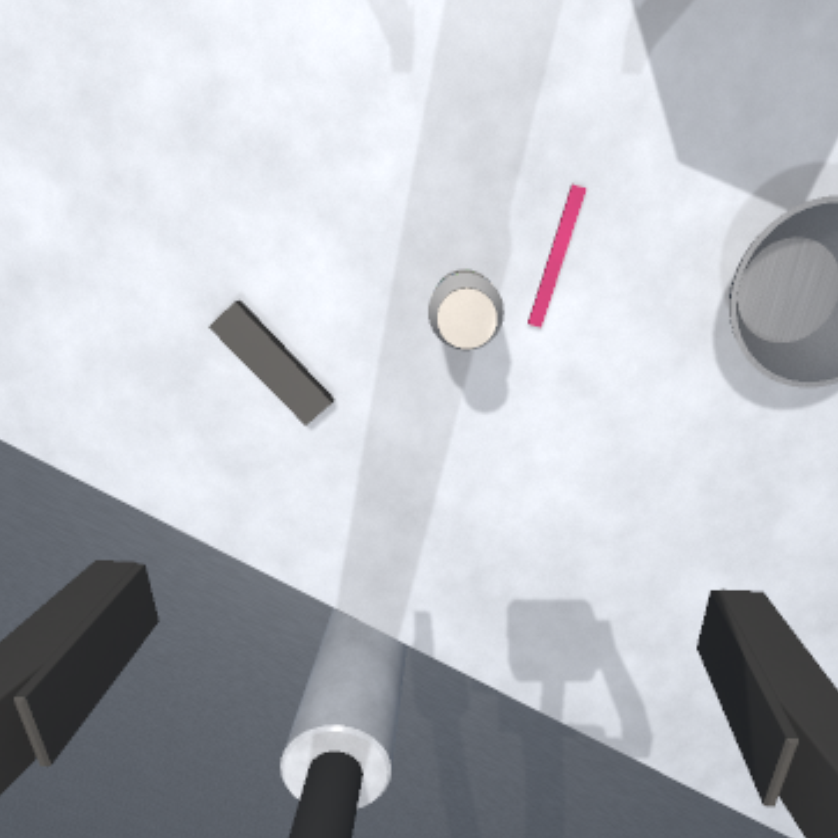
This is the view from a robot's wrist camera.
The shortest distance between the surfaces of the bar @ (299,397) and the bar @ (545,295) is 14.2 centimeters.
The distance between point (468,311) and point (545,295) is 10.5 centimeters.
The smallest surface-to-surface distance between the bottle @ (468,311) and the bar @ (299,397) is 9.0 centimeters.
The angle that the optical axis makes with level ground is 73 deg.
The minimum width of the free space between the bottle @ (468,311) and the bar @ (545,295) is 2.4 centimeters.
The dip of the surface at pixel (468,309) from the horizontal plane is 0 deg.
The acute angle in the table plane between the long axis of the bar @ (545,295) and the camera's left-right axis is 75 deg.
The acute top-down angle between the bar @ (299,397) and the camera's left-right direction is 48 deg.
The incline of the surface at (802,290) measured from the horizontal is 0 deg.
